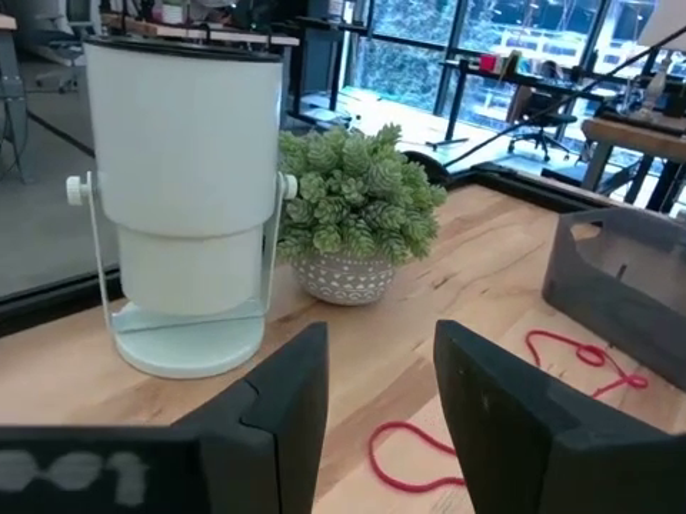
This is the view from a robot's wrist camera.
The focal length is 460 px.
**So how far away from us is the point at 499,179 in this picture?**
768 millimeters

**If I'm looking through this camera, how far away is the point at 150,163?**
232 millimeters

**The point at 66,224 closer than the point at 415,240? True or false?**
false

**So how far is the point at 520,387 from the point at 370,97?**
4746 millimeters

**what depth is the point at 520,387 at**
72 millimeters

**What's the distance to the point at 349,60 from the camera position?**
4561 millimeters

